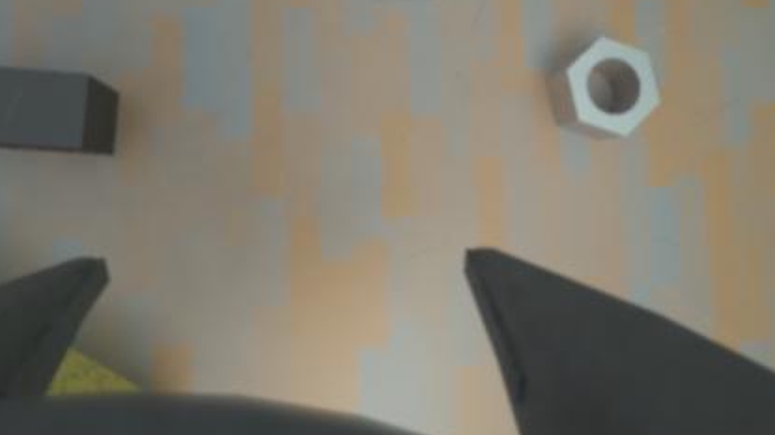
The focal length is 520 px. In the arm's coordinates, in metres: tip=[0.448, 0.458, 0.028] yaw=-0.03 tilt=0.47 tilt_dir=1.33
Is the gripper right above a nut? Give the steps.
Nut: at (622, 83)
Going straight down, the gripper lands at: (289, 237)
Offset right in the image ≈ 0.102 m
Offset up in the image ≈ 0.044 m
Image right, in the arm's axes = (cos(yaw), sin(yaw)) = (cos(-0.03), sin(-0.03)) = (1.000, -0.030)
Image up, in the arm's axes = (-sin(yaw), cos(yaw)) = (0.030, 1.000)
Move = offset right × image right + offset up × image up = 0.102 × (1.000, -0.030) + 0.044 × (0.030, 1.000) = (0.103, 0.041) m
Goal = tip + move = (0.448, 0.458) + (0.103, 0.041) = (0.551, 0.499) m
Length of the move = √(0.103² + 0.041²) = 0.111 m
Lined up (within 0.02 m)? 0.111 ≥ 0.02, so no
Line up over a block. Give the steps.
Block: at (19, 109)
Going straight down, the gripper lands at: (289, 237)
Offset right in the image ≈ -0.063 m
Offset up in the image ≈ 0.034 m
Image right, in the arm's axes = (cos(yaw), sin(yaw)) = (cos(-0.03), sin(-0.03)) = (1.000, -0.030)
Image up, in the arm's axes = (-sin(yaw), cos(yaw)) = (0.030, 1.000)
Move = offset right × image right + offset up × image up = -0.063 × (1.000, -0.030) + 0.034 × (0.030, 1.000) = (-0.062, 0.036) m
Goal = tip + move = (0.448, 0.458) + (-0.062, 0.036) = (0.386, 0.494) m
Length of the move = √((-0.062)² + 0.036²) = 0.072 m
Lined up before the move (within 0.02 m)? 0.072 ≥ 0.02, so no
